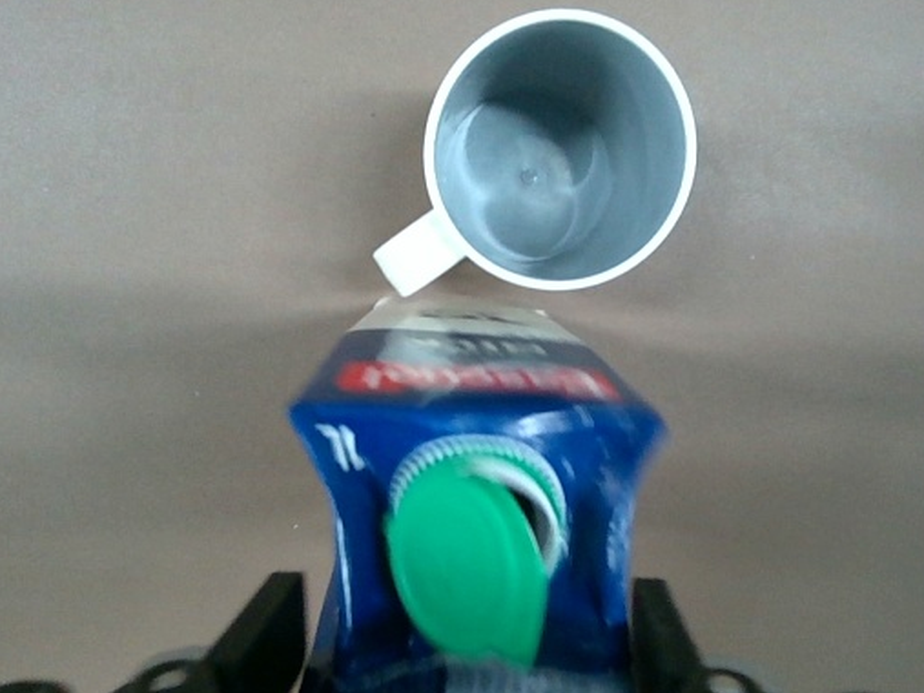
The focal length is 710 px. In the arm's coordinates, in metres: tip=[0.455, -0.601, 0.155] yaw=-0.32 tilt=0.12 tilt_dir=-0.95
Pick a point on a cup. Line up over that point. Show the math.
Cup: pixel (562, 130)
Going straight down, the gripper lands at: (468, 628)
Gap right in the image ≈ 0.048 m
Gap up in the image ≈ 0.137 m
Image right, in the arm's axes = (cos(yaw), sin(yaw)) = (cos(-0.32), sin(-0.32)) = (0.949, -0.315)
Image up, in the arm's axes = (-sin(yaw), cos(yaw)) = (0.315, 0.949)
Move = gap right × image right + gap up × image up = 0.048 × (0.949, -0.315) + 0.137 × (0.315, 0.949) = (0.089, 0.115) m
New position = tip + move = (0.455, -0.601) + (0.089, 0.115) = (0.544, -0.486) m
Length of the move = √(0.089² + 0.115²) = 0.145 m
Already lined up (within 0.02 m)? 0.145 ≥ 0.02, so no
